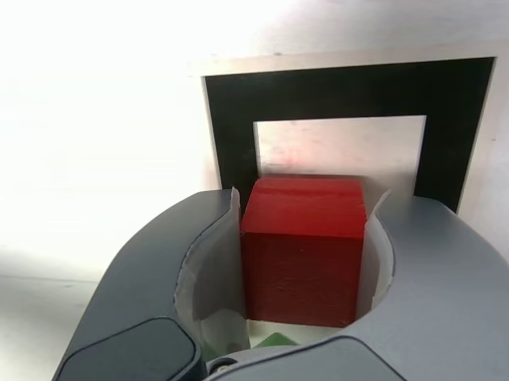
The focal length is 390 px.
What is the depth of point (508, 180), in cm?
14.5
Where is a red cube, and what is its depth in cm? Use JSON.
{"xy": [303, 249], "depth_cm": 12.1}
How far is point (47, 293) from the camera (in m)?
0.241
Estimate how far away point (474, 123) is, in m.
0.135
